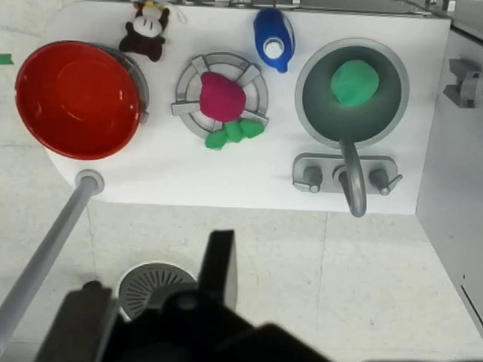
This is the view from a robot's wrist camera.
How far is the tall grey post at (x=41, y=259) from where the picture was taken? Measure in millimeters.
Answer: Close to 656 millimeters.
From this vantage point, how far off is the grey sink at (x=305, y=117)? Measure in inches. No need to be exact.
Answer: Somewhere near 30 inches.
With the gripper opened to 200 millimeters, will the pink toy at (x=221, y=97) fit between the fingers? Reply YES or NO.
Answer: YES
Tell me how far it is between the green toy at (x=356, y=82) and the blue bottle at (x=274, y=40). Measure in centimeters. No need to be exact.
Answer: Close to 13 centimeters.
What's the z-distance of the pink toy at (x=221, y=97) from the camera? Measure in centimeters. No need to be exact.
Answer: About 70 centimeters.
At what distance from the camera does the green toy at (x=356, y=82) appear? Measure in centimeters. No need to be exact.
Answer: The depth is 73 centimeters.
